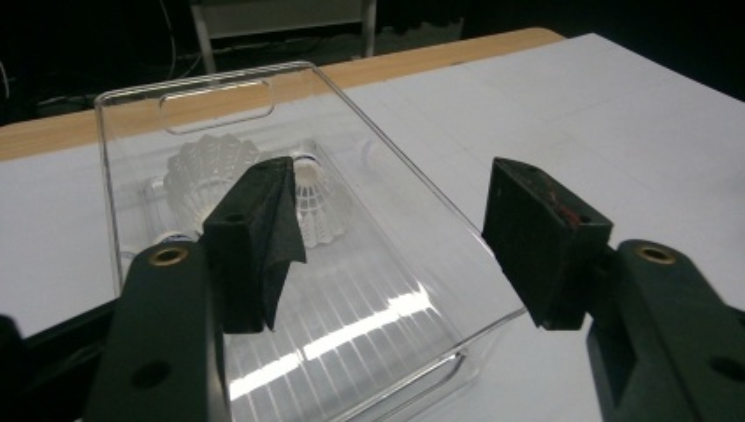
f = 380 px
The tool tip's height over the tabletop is 14 centimetres.
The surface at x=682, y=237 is 0 centimetres above the tabletop.
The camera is 22 centimetres above the tabletop.
